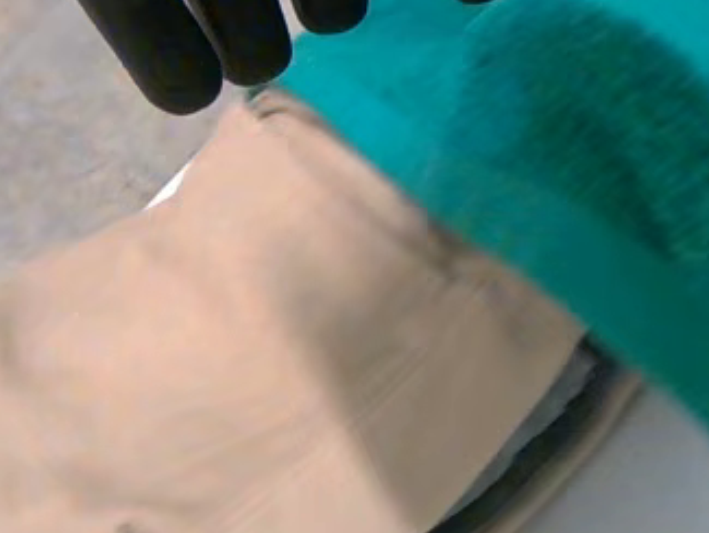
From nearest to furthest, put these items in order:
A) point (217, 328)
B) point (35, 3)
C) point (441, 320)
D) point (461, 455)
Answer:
point (461, 455)
point (441, 320)
point (217, 328)
point (35, 3)

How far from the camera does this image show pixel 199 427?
0.655ft

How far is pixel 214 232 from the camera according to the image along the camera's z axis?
249 mm

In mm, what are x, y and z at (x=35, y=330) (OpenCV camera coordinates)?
(-92, 18, 261)

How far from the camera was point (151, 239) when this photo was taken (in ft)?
0.875

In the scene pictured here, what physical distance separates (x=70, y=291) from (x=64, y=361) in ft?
0.112

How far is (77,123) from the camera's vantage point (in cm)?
55.1

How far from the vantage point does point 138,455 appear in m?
0.201

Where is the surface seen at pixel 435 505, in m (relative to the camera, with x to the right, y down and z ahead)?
(0.014, 0.039, 0.144)

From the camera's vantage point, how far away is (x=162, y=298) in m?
0.244

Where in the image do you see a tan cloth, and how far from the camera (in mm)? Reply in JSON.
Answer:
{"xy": [188, 413], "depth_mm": 205}

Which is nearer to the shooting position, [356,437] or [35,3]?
[356,437]

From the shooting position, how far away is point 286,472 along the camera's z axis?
0.173 metres

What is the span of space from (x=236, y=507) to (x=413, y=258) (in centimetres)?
6.8

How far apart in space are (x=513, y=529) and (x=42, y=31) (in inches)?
18.56

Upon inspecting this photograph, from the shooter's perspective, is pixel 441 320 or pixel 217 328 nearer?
pixel 441 320

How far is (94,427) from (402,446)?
90mm

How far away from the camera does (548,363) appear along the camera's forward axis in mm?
156
